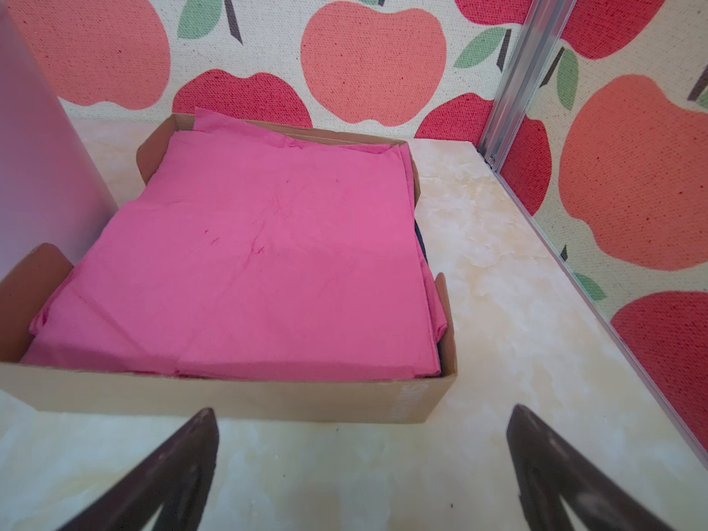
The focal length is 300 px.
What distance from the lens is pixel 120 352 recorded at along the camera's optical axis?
143 millimetres

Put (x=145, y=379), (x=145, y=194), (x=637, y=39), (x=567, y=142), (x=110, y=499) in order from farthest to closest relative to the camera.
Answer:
(x=567, y=142) → (x=637, y=39) → (x=145, y=194) → (x=145, y=379) → (x=110, y=499)

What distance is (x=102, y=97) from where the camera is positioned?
36.0cm

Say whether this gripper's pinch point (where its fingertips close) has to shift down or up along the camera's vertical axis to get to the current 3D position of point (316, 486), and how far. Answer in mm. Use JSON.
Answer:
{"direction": "down", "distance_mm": 54}

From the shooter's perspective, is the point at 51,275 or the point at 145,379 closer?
the point at 145,379

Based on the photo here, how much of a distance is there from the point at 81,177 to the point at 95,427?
13.5 centimetres

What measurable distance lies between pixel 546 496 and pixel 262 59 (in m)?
0.430

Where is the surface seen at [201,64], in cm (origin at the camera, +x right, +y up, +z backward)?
(-18.1, 22.2, -34.9)

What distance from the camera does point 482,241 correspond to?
28.3cm

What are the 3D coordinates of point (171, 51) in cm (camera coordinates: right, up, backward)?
(-20.9, 22.8, -33.7)

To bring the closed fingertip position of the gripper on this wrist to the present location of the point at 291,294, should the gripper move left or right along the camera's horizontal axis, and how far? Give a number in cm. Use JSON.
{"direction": "left", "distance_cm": 3.7}

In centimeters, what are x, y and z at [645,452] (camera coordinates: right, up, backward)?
(17.4, -10.4, -17.7)

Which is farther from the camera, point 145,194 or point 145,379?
point 145,194

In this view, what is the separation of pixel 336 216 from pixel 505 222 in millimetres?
194

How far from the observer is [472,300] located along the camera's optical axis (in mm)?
235

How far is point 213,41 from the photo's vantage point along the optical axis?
0.336m

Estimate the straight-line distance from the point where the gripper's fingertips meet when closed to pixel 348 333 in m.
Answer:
0.063

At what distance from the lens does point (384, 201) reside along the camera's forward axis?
231 mm

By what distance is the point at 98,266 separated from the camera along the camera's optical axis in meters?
0.169

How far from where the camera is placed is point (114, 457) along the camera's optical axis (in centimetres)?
14.9

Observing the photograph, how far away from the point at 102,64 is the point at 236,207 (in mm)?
296

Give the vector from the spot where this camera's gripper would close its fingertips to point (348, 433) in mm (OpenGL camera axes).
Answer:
(-5, -39, -70)

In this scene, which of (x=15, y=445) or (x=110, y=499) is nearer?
(x=110, y=499)

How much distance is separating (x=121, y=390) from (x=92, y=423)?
4.7 cm

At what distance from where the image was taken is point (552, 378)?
201 mm

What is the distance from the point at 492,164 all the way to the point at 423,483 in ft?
1.441

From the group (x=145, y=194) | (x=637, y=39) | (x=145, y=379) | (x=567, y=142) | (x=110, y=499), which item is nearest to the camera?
(x=110, y=499)
